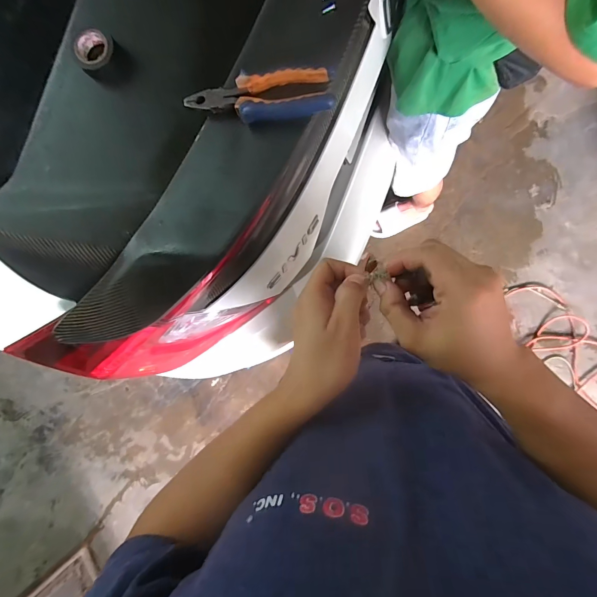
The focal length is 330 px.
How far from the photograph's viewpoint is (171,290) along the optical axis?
1.387 feet

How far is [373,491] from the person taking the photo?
227 millimetres

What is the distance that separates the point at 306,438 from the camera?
0.301 meters

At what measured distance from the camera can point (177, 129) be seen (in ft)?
1.490

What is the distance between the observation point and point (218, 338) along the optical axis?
0.719 metres

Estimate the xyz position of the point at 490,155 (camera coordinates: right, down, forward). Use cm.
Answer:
(79.2, -59.0, 135.9)

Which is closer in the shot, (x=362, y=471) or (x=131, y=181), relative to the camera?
(x=362, y=471)

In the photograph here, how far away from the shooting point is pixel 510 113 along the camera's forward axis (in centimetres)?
135.2

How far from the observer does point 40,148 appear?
452mm

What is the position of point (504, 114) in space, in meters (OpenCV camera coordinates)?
(0.849, -0.756, 1.355)

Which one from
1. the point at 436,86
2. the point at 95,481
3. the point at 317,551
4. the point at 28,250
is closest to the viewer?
the point at 317,551

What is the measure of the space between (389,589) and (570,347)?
1472 millimetres

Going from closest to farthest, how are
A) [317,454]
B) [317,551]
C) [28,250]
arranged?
[317,551] < [317,454] < [28,250]

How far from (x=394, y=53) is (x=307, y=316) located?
1.791 ft

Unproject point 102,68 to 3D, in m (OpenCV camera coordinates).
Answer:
(-0.265, -0.312, 0.446)

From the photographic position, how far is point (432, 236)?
1.395 meters

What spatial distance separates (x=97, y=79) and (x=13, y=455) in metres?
1.885

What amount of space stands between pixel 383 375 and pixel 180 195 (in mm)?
326

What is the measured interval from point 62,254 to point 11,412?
1620 mm

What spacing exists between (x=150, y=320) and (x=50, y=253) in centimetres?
16.2

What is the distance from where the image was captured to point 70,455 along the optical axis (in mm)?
1554

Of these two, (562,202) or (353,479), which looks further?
(562,202)

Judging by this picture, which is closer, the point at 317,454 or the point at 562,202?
the point at 317,454
